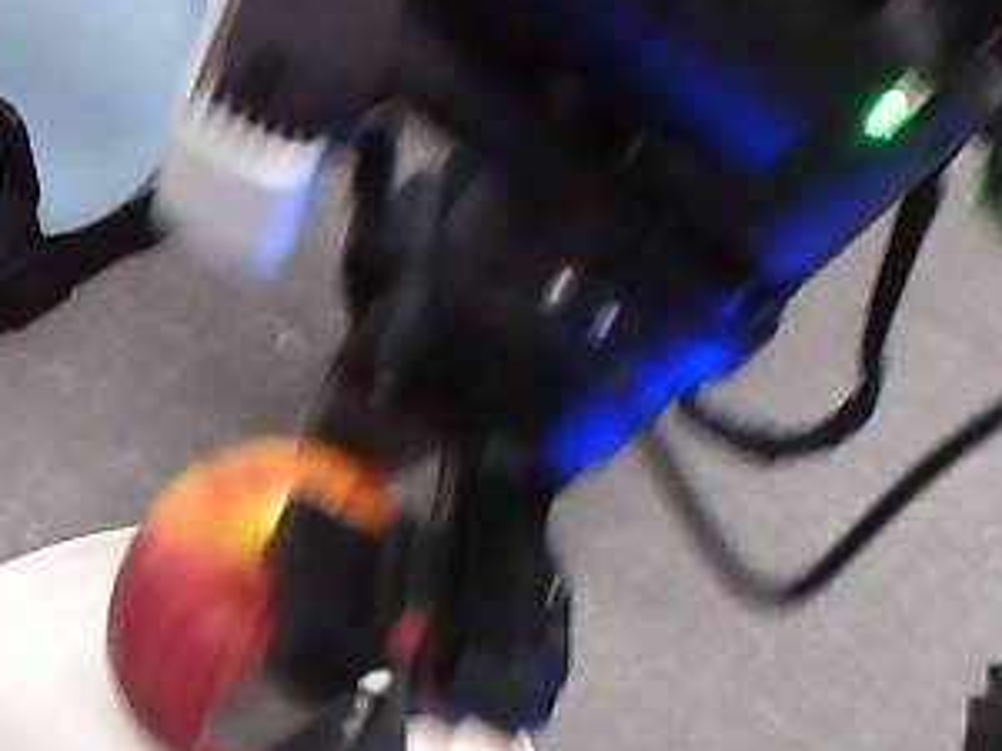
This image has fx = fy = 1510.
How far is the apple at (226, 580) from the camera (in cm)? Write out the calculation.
Actual span ~ 6.0 cm
Edge pixels: (138, 717), (316, 443)
Span in the image = sqrt((316 - 138)**2 + (717 - 443)**2) = 327 px
Depth = focal length * actual span / span in the image = 1510 * 6.0 / 327 = 27.7 cm
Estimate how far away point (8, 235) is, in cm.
52.1
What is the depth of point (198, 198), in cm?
23.1
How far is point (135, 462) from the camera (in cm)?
50.4
